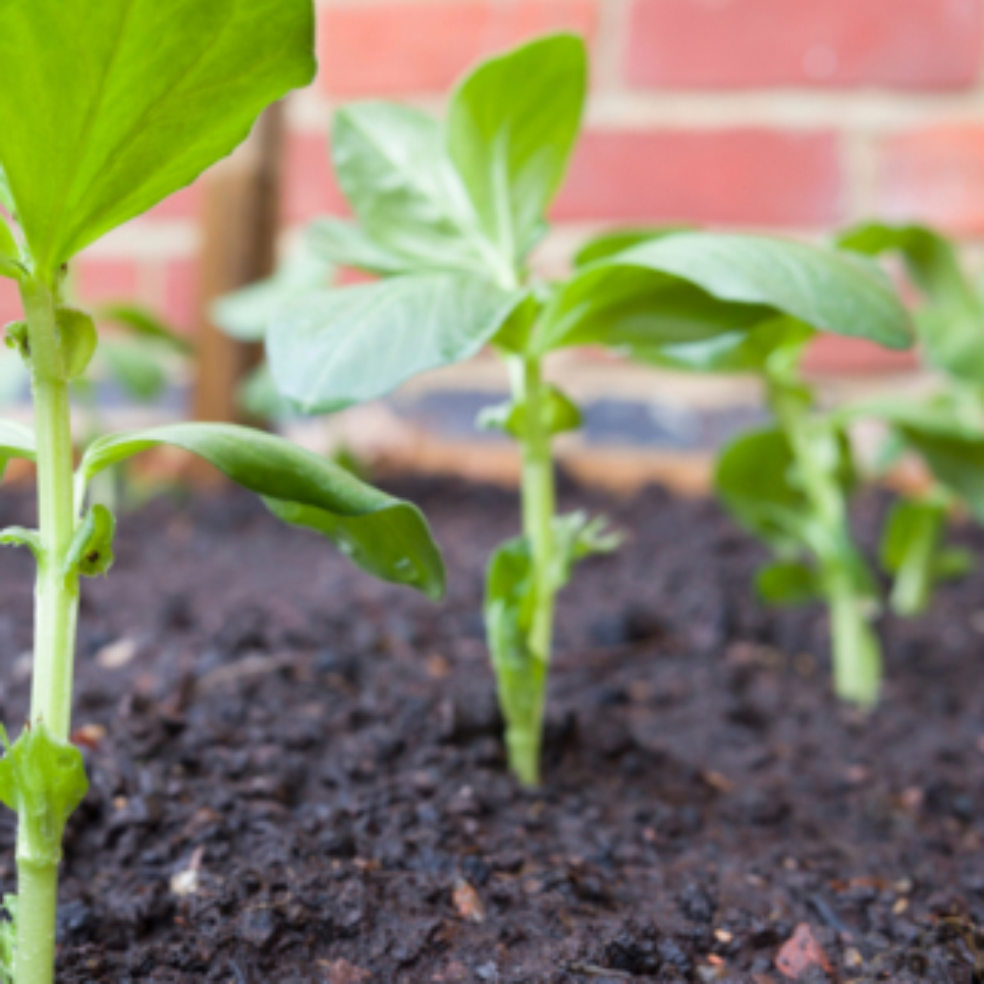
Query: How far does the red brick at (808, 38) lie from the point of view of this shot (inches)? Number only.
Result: 44.7
